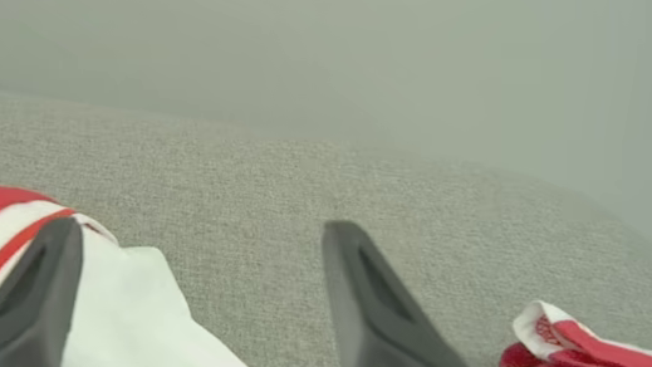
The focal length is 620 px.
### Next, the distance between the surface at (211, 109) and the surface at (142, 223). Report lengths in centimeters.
Estimated: 40.9 centimeters.

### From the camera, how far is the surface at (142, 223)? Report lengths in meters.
Roughly 0.254 meters.

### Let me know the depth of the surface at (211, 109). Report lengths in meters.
0.649 meters, roughly.

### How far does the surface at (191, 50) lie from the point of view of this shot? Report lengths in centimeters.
Close to 60.5 centimeters.

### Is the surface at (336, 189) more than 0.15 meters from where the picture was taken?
yep

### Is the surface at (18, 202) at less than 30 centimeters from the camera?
yep

